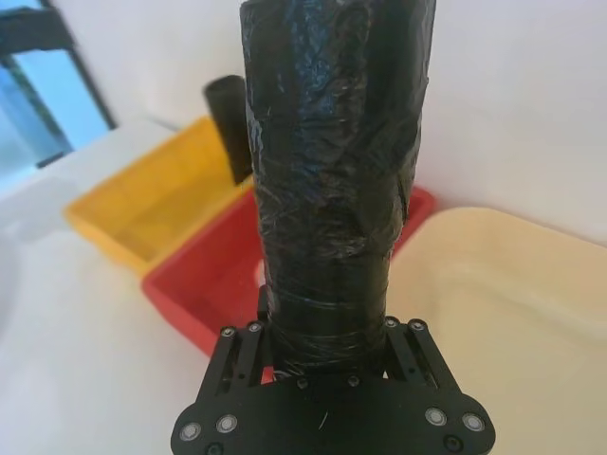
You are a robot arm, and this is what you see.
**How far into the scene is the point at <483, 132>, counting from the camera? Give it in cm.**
Close to 31.0cm.

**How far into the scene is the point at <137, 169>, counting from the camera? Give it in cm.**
Close to 48.7cm.

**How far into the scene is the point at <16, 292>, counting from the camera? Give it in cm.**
Close to 43.8cm.

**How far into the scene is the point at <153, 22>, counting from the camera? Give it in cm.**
Close to 51.2cm.

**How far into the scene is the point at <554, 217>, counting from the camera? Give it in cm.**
Close to 31.1cm.

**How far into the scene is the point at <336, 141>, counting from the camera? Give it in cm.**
Close to 8.3cm.

